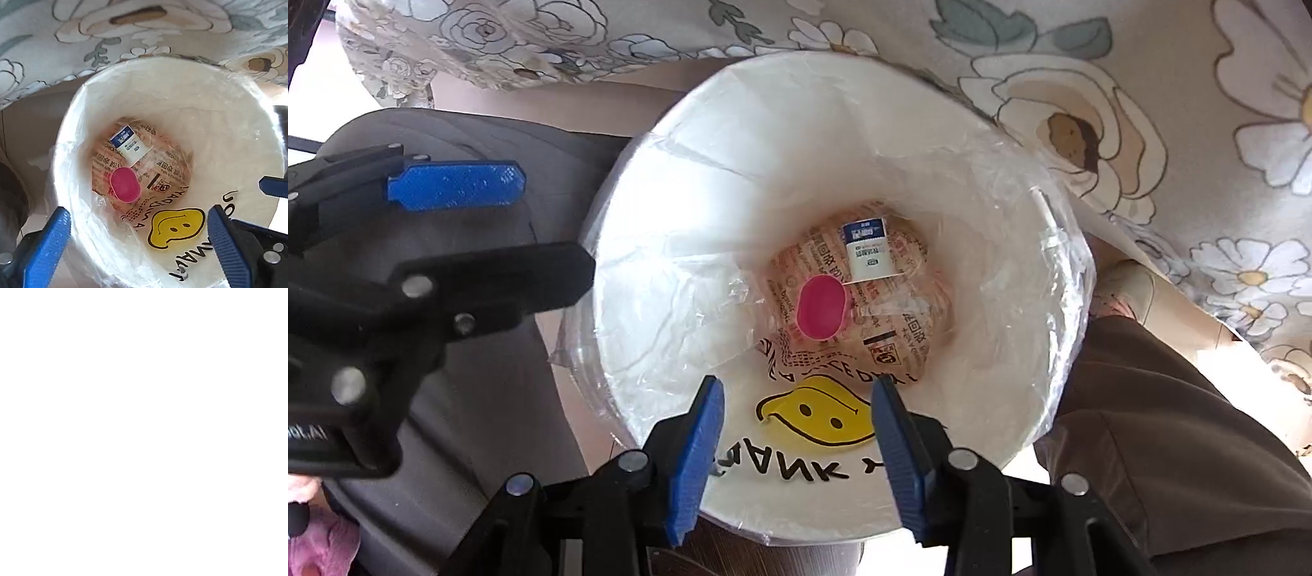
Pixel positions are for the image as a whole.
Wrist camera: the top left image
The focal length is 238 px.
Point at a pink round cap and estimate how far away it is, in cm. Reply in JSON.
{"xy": [124, 184], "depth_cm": 44.4}
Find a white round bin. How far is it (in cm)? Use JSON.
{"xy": [239, 132], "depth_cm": 28.8}
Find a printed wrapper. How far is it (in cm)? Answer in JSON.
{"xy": [169, 172], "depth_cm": 46.2}
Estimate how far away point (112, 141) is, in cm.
44.5
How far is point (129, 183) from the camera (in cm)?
44.6
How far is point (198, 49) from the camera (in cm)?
17.5
